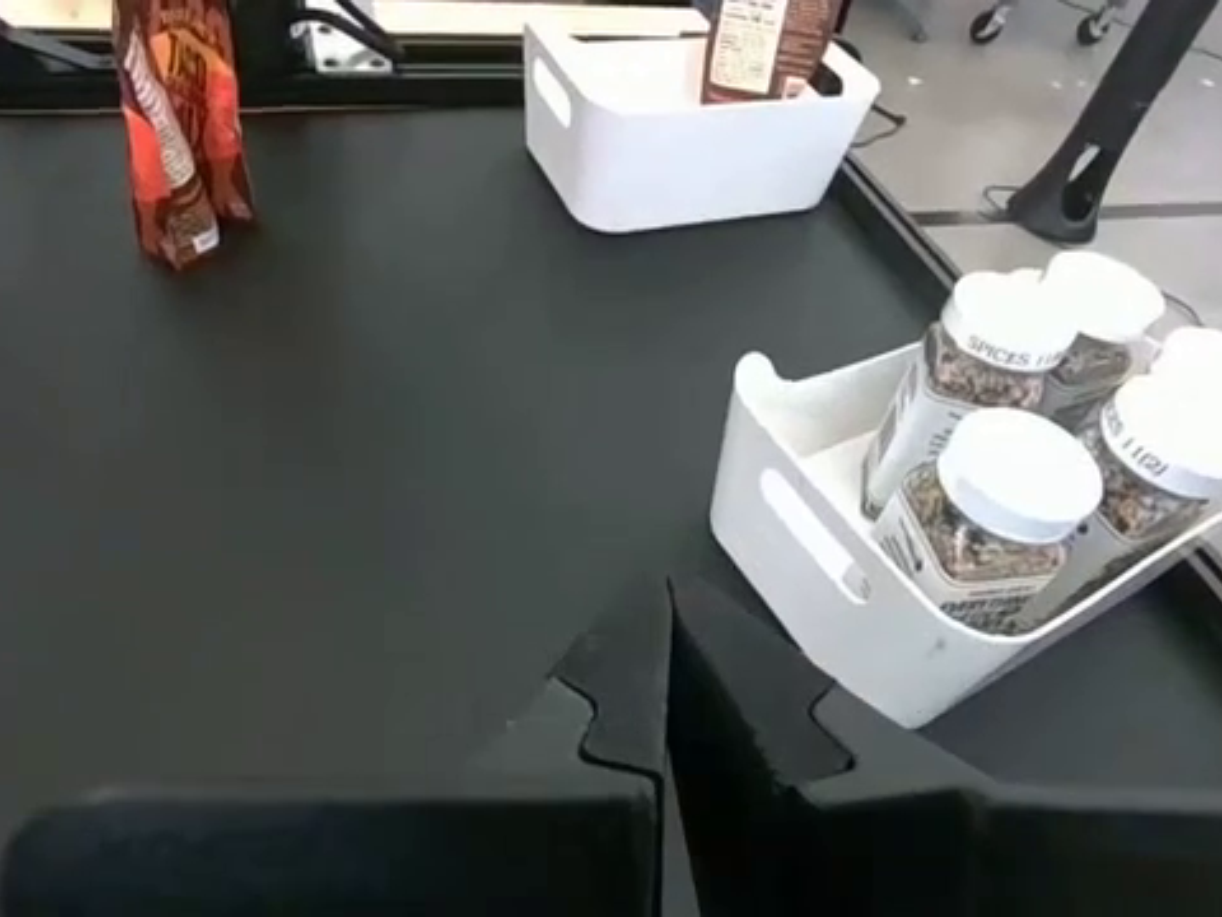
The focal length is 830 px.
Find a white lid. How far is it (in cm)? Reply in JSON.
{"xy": [1022, 480], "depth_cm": 24.7}
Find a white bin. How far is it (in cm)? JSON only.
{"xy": [658, 161], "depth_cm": 47.2}
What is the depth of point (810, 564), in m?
0.30
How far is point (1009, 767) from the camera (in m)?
0.30
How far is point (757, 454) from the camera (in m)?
0.30
